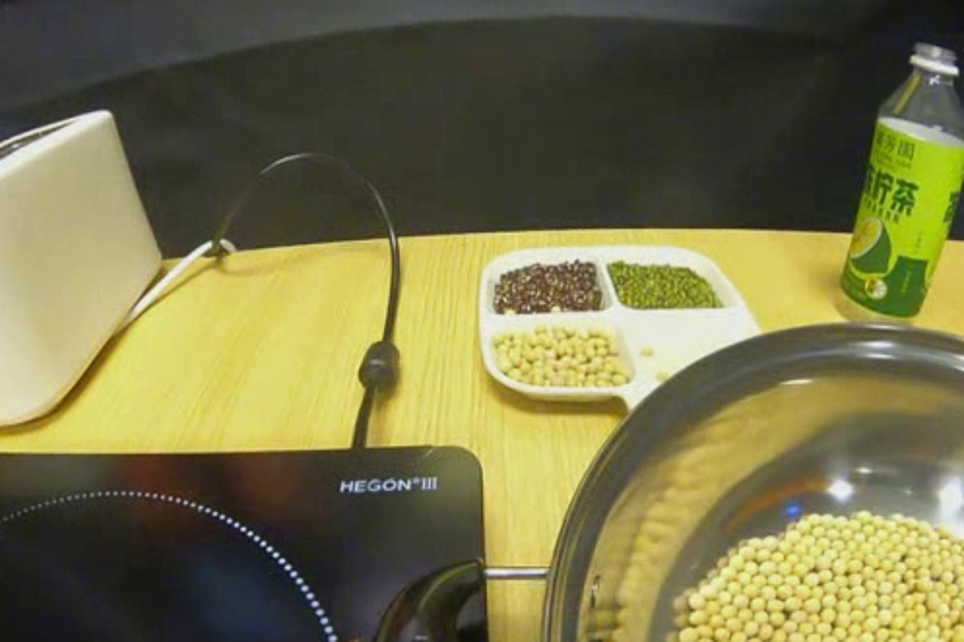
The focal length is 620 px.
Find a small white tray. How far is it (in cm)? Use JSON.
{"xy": [664, 336], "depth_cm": 29.4}
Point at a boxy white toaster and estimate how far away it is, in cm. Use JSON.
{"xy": [0, 262], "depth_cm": 23.8}
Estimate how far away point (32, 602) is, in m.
0.148
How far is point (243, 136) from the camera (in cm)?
47.5
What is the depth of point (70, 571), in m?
0.160
